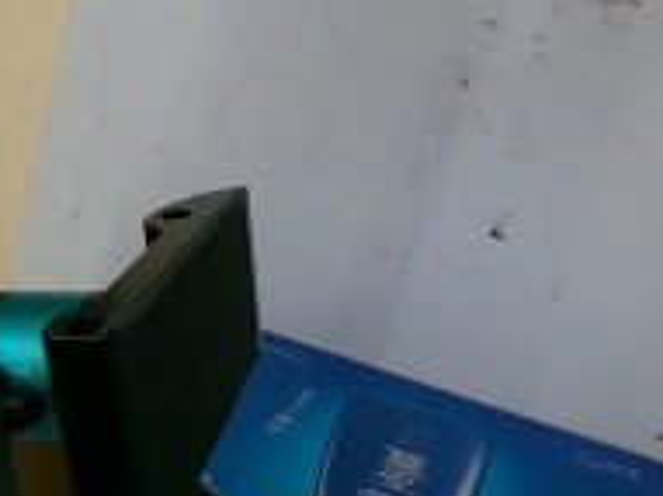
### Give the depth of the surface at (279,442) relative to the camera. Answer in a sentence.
In camera coordinates, the surface at (279,442) has a depth of 29.0 cm.

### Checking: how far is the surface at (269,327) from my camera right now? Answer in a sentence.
Seen from the camera, the surface at (269,327) lies at a depth of 40.7 cm.

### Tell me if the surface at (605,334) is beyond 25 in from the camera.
Nope.

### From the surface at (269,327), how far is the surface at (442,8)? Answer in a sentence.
Going straight from the surface at (269,327) to the surface at (442,8) covers 18.6 cm.

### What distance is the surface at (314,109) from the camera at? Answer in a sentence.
From the lens, the surface at (314,109) is about 38.4 cm away.

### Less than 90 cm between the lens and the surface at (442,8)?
Yep.

